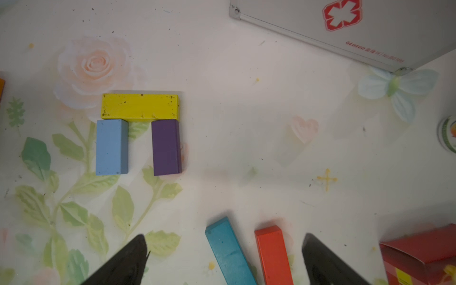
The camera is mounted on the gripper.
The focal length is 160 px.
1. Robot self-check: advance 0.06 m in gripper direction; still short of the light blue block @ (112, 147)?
Yes.
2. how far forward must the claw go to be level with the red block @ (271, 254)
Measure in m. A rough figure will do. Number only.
0.05
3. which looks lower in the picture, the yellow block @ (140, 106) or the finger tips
The finger tips.
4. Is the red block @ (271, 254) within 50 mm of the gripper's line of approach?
No.
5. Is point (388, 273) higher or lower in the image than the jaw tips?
Lower.
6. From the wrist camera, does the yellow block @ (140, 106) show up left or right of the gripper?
left
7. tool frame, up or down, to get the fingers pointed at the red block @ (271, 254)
down
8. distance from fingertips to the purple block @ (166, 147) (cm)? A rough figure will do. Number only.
12
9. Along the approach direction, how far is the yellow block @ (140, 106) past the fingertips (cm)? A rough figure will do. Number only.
13
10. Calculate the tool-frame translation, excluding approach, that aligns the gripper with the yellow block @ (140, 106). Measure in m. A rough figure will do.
0.10 to the left, 0.04 up
